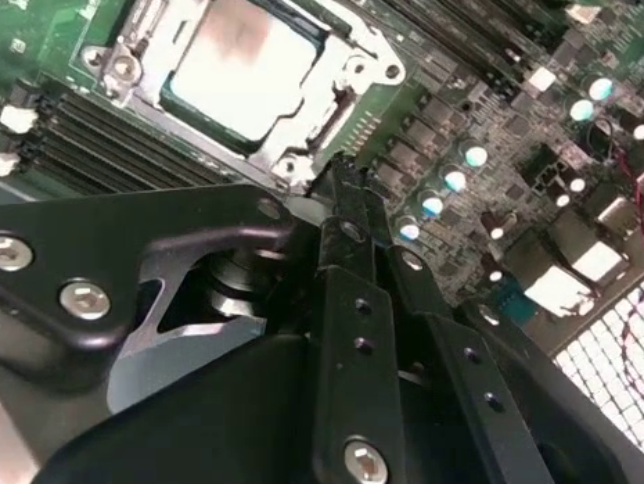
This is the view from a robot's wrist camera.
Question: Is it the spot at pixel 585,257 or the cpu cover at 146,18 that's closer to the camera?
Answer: the cpu cover at 146,18

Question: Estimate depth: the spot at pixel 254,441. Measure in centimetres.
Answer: 6.8 centimetres

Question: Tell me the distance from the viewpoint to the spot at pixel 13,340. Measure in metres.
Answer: 0.065 metres

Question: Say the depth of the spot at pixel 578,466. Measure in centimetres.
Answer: 9.2 centimetres

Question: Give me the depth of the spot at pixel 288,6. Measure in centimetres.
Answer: 18.5 centimetres

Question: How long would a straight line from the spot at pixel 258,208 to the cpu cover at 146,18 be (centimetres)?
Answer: 11.5 centimetres

